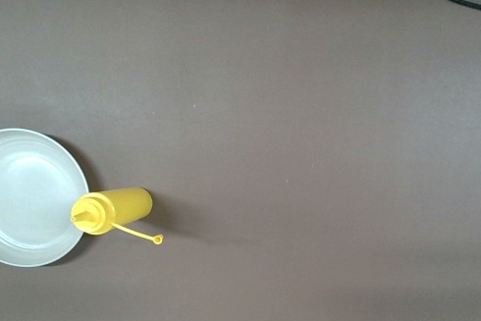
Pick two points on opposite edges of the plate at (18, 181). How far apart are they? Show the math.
True size ~ 19.8 cm
Edge pixels: (21, 129), (21, 266)
Apparent size = 266 - 129 = 137 px
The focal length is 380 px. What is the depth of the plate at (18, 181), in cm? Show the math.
Distance = focal length * true size / apparent size = 380 * 19.8 / 137 = 54.9 cm
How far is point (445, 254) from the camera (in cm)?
56.3
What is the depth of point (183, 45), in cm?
52.7
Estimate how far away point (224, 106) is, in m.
0.54
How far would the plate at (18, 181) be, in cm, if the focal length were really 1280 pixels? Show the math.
Distance = focal length * true size / apparent size = 1280 * 19.8 / 137 = 185.0 cm
